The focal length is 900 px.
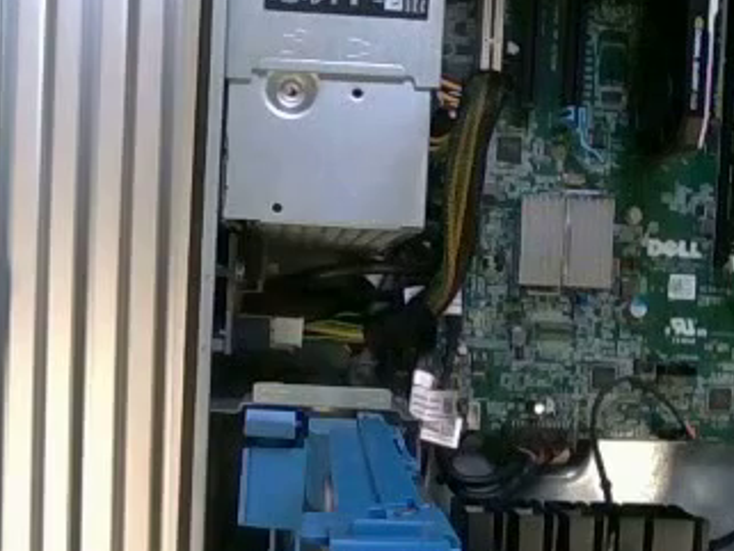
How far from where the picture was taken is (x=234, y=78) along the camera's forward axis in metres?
0.278

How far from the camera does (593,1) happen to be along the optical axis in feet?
1.449

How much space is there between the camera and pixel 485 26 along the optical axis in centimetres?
42.2

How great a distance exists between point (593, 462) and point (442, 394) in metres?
0.121

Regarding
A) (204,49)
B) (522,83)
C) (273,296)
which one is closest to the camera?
(204,49)

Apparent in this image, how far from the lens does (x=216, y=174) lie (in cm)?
27.5

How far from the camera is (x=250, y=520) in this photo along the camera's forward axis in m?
0.285

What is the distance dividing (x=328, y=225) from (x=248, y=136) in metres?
0.037

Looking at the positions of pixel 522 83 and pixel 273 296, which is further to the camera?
pixel 522 83

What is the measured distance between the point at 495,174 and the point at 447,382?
11.2 cm

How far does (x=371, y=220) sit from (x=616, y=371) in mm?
206

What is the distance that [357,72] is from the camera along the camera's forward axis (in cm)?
28.0

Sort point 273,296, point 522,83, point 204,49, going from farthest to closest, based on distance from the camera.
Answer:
1. point 522,83
2. point 273,296
3. point 204,49

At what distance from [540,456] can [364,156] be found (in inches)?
8.20

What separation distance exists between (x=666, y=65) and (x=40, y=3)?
29.4cm

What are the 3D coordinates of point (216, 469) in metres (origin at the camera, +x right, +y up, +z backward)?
(-0.050, -0.065, -0.295)

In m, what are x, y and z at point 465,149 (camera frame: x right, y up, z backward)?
(0.037, 0.048, -0.351)

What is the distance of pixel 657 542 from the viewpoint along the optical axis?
14.18 inches

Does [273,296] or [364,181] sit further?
[273,296]

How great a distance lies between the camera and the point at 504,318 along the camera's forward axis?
1.424 feet

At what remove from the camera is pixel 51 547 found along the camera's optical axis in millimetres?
436

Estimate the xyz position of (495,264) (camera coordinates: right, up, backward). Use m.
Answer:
(0.060, 0.005, -0.434)
